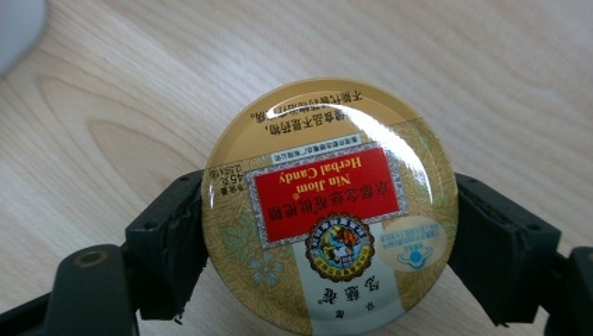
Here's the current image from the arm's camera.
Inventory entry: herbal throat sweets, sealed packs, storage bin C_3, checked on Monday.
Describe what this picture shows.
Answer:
A round gold tin of Nin Jiom Herbal Candy sits between two black gripper fingers above a pale wood-grain surface.
Checking: how far is the round gold candy tin at pixel 329,210 from my camera right now in cm? Return JSON.
Answer:
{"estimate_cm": 7.5}
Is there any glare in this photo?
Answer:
Yes, bright reflections on the lid.
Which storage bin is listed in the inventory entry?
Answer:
Bin C_3
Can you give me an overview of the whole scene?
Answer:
The view looks down on a pale wood-grain surface, with a round, shiny tin in the middle that has a red label and Chinese writing. Black gripper fingers are on either side of the tin. Part of a pale, rounded object shows in the top left corner.
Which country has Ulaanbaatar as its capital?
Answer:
Ulaanbaatar is the capital of Mongolia.
